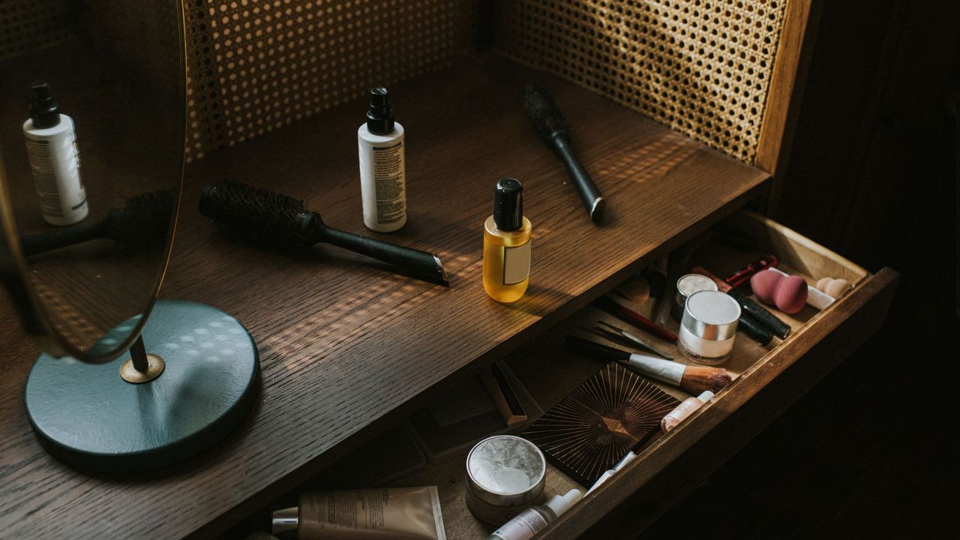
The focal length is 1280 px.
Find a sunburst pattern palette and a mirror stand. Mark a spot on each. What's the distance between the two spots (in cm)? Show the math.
Sunburst pattern palette: pixel (600, 422), depth: about 105.8 cm
Mirror stand: pixel (148, 392), depth: about 93.6 cm
Gap across the image: about 34.5 cm
Depth gap = 105.8 - 93.6 = 12.2 cm
Distance = sqrt(gap across the image^2 + depth gap^2) = sqrt(34.5^2 + 12.2^2) = 36.6 cm
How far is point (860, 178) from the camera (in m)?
1.419
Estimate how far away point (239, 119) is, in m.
1.242
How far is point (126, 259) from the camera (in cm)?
84.8
